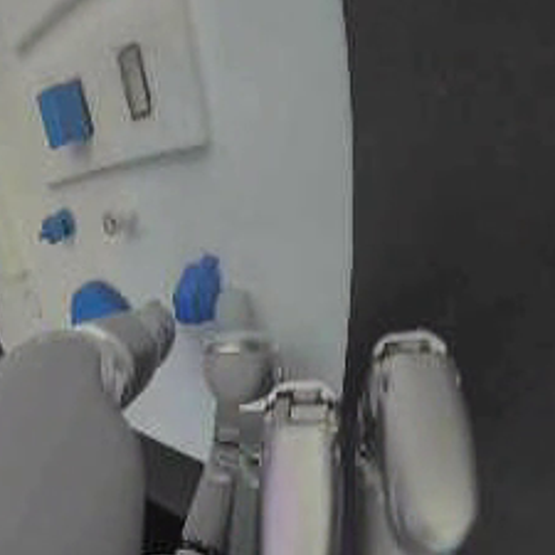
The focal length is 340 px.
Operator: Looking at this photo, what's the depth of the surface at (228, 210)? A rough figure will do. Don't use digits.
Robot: five inches
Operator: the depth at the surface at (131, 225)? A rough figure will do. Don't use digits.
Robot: six inches
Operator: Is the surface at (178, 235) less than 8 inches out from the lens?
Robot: yes
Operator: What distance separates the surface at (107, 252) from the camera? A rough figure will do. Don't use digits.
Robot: seven inches
